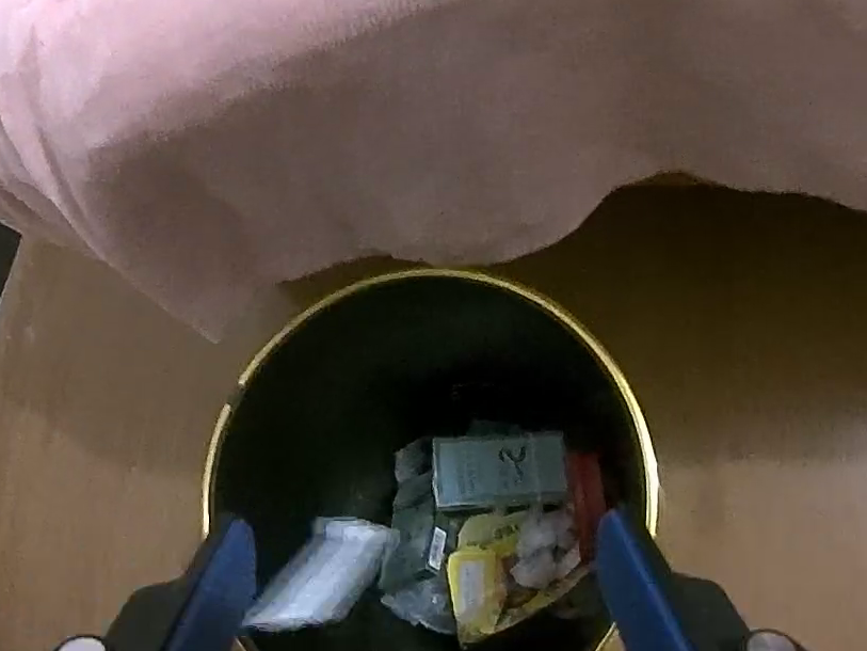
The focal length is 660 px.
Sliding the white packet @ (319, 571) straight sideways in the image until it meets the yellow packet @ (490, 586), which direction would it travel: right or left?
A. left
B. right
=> B. right
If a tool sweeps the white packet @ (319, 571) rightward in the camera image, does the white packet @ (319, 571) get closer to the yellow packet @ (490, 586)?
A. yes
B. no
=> A. yes
